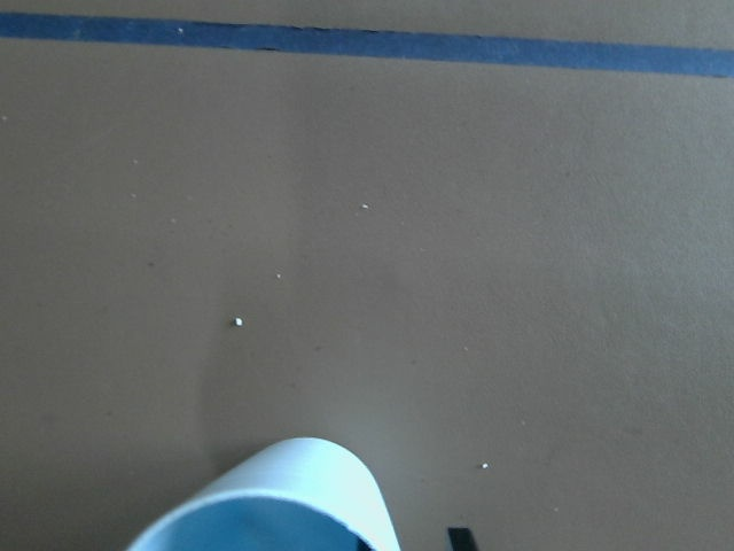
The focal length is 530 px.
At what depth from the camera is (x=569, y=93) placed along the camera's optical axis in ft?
0.639

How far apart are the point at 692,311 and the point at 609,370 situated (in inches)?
1.45

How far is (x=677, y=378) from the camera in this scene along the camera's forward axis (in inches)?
7.62

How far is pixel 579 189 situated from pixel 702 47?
68 mm

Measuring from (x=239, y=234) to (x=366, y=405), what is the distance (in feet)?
0.263

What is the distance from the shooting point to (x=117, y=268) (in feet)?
0.665

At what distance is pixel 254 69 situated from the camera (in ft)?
0.655

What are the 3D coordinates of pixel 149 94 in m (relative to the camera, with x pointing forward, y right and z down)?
(0.202, -0.083, -0.068)

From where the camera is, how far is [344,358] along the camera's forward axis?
19.8cm

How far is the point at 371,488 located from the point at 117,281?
122mm

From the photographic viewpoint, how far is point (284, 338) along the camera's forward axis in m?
0.199

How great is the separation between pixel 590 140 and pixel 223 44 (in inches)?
5.58

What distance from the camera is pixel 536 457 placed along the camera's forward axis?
0.196 m

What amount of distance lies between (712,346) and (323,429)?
0.480 ft

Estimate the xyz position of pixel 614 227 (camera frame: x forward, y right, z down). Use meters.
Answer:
(0.194, 0.091, -0.017)

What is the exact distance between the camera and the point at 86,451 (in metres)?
0.203

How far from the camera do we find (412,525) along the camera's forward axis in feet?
0.645

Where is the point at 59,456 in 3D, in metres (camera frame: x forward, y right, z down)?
(0.203, -0.119, 0.070)
